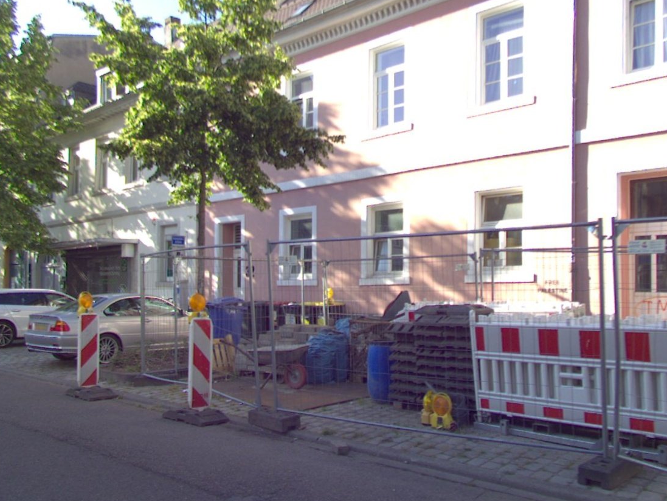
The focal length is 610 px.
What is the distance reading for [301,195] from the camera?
54.4 ft

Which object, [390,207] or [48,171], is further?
[48,171]

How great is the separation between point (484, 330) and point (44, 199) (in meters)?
20.7

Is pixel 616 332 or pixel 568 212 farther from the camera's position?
pixel 568 212

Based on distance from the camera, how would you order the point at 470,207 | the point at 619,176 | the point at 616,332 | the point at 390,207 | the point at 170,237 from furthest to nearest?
the point at 170,237
the point at 390,207
the point at 470,207
the point at 619,176
the point at 616,332

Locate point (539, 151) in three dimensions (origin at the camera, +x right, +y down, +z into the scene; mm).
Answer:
(4131, -1919, 12248)

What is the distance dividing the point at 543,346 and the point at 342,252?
9.93 m

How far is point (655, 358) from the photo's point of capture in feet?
16.8

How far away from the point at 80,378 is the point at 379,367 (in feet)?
17.1

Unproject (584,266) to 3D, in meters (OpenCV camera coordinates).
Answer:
(4.76, 0.30, 11.52)

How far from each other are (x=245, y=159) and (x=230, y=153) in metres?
0.53

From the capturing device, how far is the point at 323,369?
358 inches

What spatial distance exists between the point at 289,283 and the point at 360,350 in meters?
7.57

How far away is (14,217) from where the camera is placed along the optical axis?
62.8ft

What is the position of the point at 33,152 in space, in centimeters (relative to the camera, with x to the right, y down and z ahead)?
(-1034, -327, 2106)

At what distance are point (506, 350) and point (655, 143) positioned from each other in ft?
22.5

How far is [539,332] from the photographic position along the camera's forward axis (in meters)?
5.79

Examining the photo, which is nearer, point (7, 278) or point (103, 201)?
point (103, 201)

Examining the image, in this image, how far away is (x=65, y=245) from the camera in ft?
73.6

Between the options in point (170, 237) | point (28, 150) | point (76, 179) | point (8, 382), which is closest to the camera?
point (8, 382)

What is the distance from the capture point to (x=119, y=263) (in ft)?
79.4

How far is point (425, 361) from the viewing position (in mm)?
7027

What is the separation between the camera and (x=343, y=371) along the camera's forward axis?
9417mm
